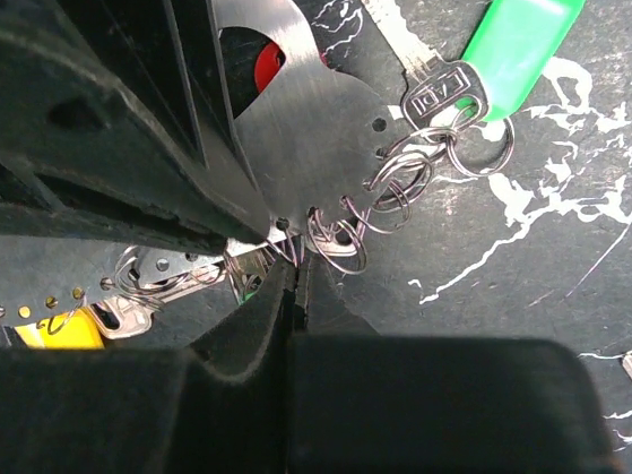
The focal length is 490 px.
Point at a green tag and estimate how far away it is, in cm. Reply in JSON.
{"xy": [533, 13], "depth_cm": 13.5}
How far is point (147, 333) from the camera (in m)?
0.18
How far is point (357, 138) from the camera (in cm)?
14.8
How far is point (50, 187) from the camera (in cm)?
8.2
